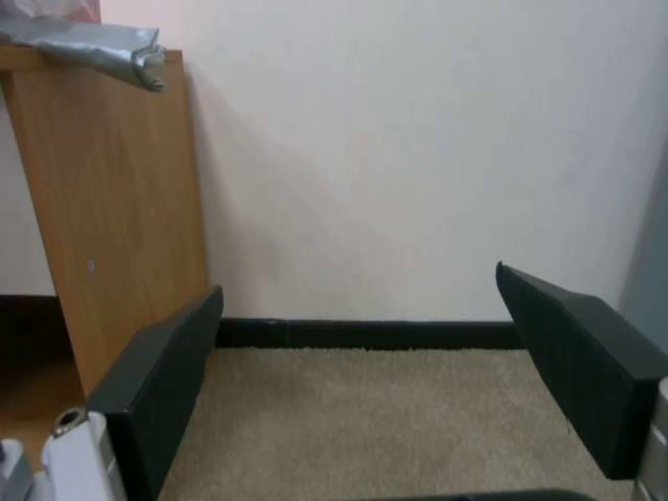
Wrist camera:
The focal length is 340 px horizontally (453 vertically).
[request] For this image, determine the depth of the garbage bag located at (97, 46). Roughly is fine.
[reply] 28 centimeters
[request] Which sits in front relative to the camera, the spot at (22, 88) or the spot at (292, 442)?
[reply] the spot at (22, 88)
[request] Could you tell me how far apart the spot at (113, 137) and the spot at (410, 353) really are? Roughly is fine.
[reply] 59 centimeters
